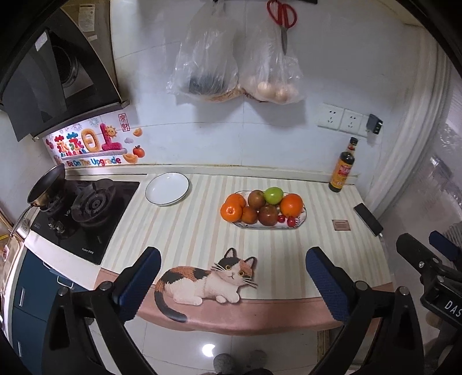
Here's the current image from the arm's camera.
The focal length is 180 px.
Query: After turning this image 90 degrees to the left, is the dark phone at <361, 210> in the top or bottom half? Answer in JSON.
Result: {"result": "top"}
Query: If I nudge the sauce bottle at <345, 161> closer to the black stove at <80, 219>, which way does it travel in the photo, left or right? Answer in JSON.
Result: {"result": "left"}
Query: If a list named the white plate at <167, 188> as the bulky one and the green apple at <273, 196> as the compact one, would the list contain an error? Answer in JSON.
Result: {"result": "no"}
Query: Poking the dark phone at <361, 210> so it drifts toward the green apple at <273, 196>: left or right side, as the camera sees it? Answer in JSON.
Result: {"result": "right"}
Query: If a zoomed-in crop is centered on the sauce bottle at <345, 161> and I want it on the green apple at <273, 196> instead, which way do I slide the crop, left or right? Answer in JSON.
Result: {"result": "left"}
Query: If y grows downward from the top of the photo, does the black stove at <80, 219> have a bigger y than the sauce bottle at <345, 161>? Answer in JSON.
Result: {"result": "yes"}
